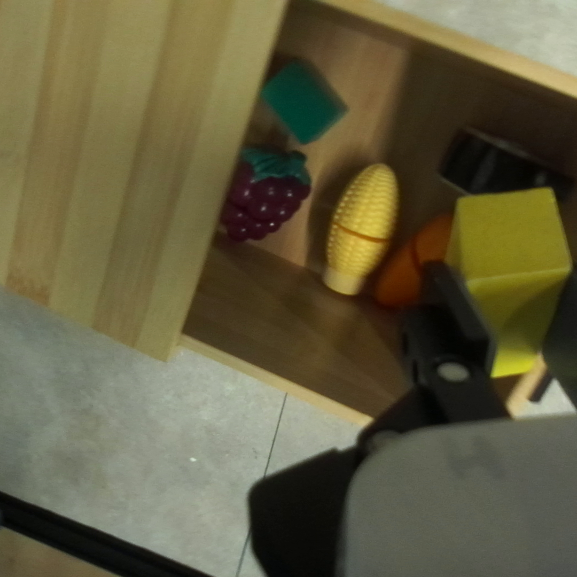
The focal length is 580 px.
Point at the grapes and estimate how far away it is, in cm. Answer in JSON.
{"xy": [265, 199], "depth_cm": 32.6}
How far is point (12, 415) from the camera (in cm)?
48.5
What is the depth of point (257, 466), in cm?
44.5
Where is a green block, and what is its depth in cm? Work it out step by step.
Position in the image: (303, 101)
Edge pixels: (276, 71), (327, 130)
Size in the image = √((327 - 276)² + (130 - 71)²) = 78 px
Physical size ≈ 4.0 cm
Depth = focal length × physical size / size in the image = 580 × 4.0 / 78 = 29.7 cm
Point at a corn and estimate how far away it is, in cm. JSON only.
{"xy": [363, 223], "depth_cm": 32.0}
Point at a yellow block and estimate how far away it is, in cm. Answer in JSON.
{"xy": [511, 251], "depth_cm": 14.8}
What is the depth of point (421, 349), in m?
0.129
